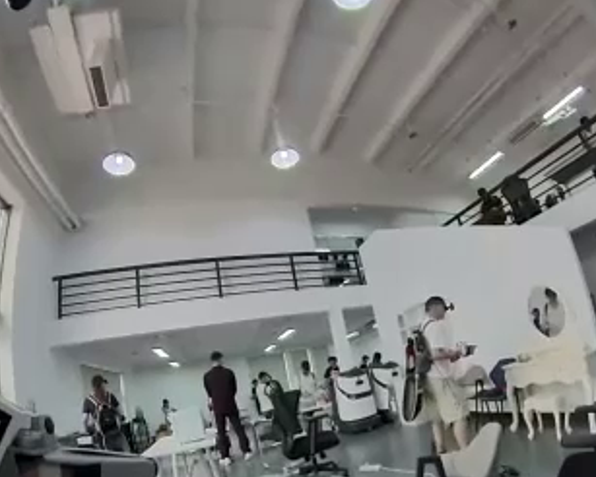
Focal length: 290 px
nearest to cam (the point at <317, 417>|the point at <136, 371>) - The point at <317, 417>
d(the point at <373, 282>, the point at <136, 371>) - 5.80 m
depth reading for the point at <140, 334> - 4.64 m
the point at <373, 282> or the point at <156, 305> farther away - The point at <373, 282>
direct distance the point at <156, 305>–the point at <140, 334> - 0.59 m
